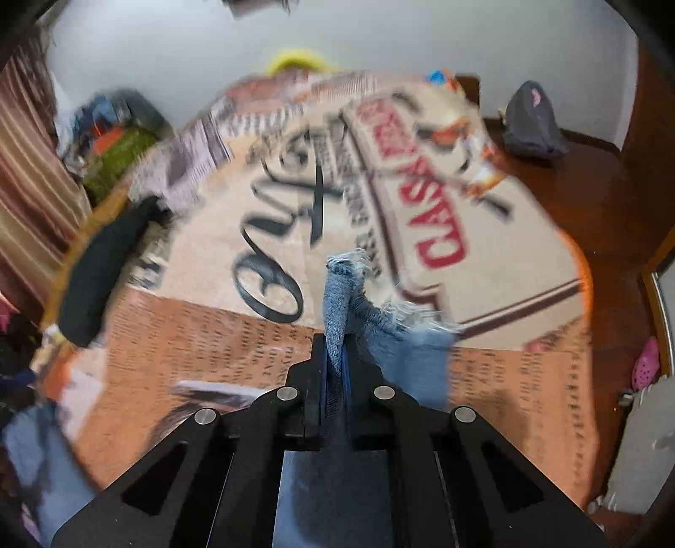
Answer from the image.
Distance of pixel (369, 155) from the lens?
23.5 centimetres
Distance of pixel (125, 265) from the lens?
26.0 centimetres
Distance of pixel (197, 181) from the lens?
40.6 centimetres
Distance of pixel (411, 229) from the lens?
20.2 centimetres
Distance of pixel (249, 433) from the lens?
6.1 centimetres
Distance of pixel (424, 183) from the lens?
21.2 centimetres
